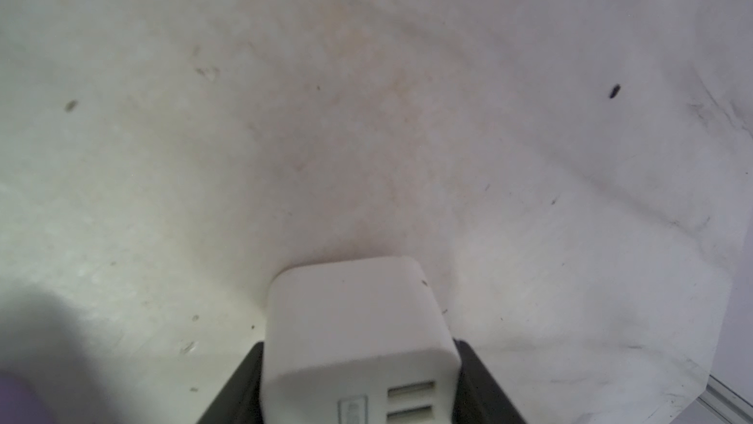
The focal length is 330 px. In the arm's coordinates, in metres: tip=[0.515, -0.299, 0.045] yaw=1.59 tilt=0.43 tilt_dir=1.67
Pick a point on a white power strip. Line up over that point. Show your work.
White power strip: pixel (358, 317)
Going straight down, the gripper lands at: (364, 360)
Gap right in the picture ~ -0.004 m
Gap up in the picture ~ 0.021 m
Picture right, in the arm's axes = (cos(yaw), sin(yaw)) = (cos(1.59), sin(1.59)) = (-0.019, 1.000)
Picture up, in the arm's axes = (-sin(yaw), cos(yaw)) = (-1.000, -0.019)
Move = gap right * picture right + gap up * picture up = -0.004 * (-0.019, 1.000) + 0.021 * (-1.000, -0.019) = (-0.021, -0.004) m
Goal = tip + move = (0.515, -0.299) + (-0.021, -0.004) = (0.494, -0.303) m
Length of the move = sqrt((-0.021)**2 + (-0.004)**2) = 0.021 m
Already lined up (within 0.02 m)? 0.021 >= 0.02, so no
